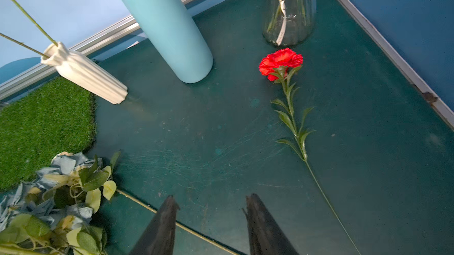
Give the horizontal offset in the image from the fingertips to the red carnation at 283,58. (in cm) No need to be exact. right by 13
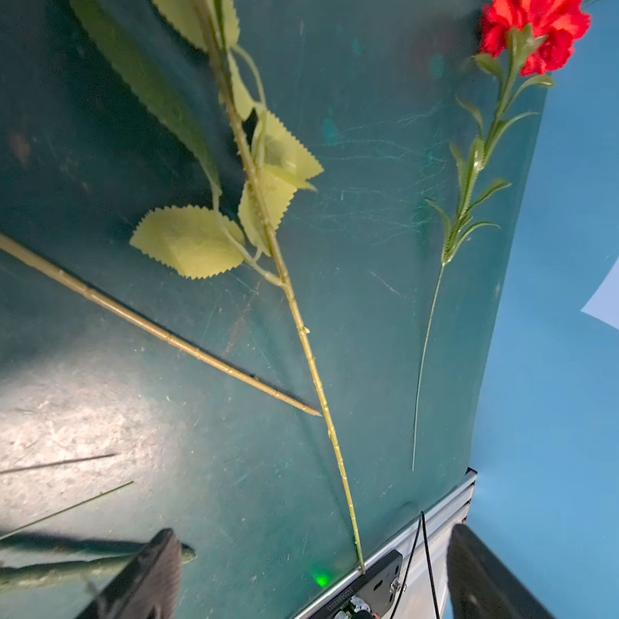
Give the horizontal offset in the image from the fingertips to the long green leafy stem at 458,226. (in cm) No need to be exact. right by 12
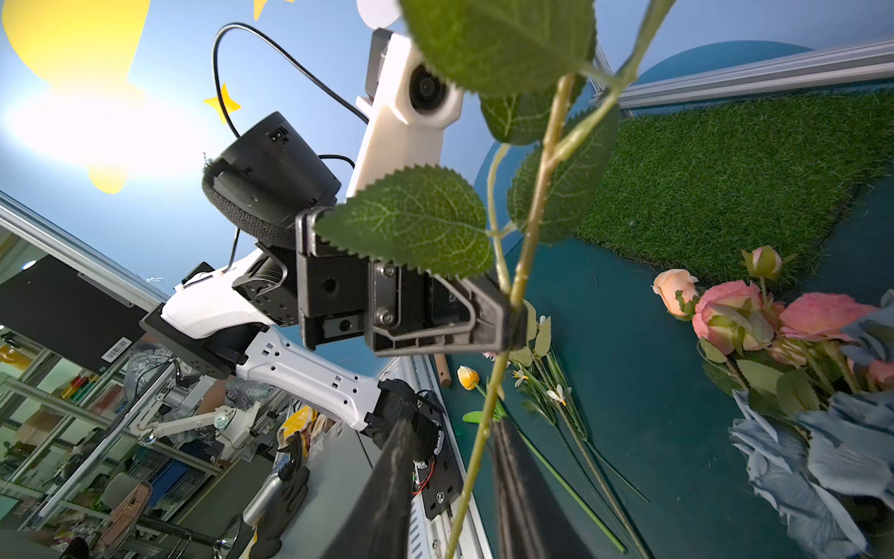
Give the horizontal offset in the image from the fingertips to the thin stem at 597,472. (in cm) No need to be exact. right by 17
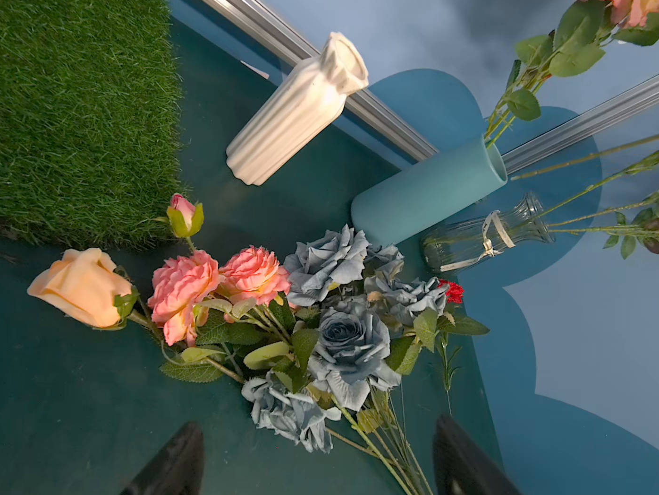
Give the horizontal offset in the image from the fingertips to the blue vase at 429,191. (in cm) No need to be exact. right by 15
